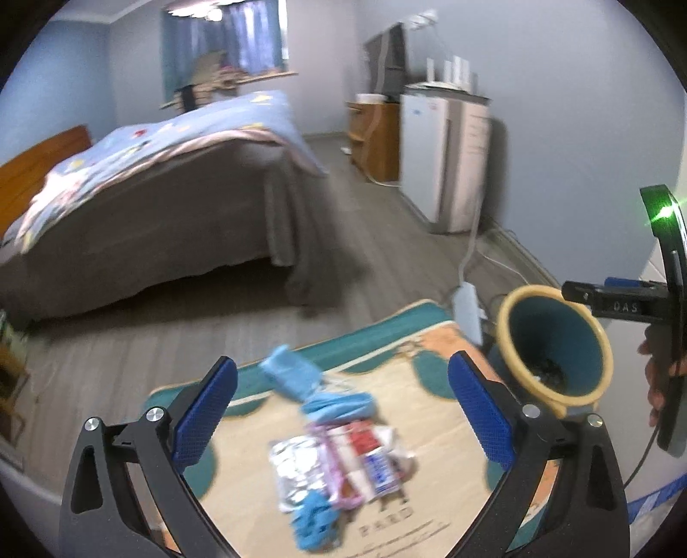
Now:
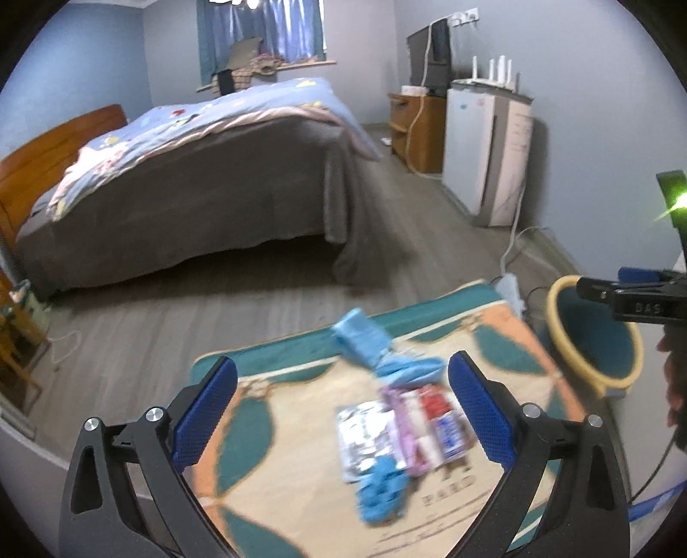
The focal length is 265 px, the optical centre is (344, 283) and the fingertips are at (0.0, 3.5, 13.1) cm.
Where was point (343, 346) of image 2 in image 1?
[273, 382]
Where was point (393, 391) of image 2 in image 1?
[320, 427]
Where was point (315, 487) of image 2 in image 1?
[256, 516]
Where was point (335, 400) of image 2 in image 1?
[269, 434]
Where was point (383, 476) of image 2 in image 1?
[311, 510]
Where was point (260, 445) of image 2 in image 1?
[206, 475]
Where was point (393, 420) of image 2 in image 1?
[325, 454]
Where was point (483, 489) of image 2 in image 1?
[426, 520]
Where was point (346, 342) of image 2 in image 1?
[274, 379]
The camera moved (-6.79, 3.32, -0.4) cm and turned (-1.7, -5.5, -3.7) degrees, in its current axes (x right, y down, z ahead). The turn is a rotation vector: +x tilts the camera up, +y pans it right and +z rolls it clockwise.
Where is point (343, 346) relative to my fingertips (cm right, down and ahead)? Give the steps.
Match in image 1: (273, 382)
Lens distortion: too large to triangulate
Depth by eye ≈ 33.8 cm
Right of the camera ≈ -0.1 cm
Down from the camera ≈ 8.2 cm
From the fingertips = (right, down, depth) − fingertips = (-0.1, 8.2, 33.8) − (0.0, 3.5, 13.1) = (-0.1, 4.7, 20.7) cm
Between the fingers? no
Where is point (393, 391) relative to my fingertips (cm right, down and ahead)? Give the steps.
Match in image 1: (320, 427)
Lens distortion: too large to triangulate
Depth by eye ≈ 28.3 cm
Right of the camera ≈ 5.7 cm
Down from the camera ≈ 12.4 cm
From the fingertips = (right, down, depth) − fingertips = (5.7, 12.4, 28.3) − (0.0, 3.5, 13.1) = (5.7, 8.9, 15.2) cm
Between the fingers? no
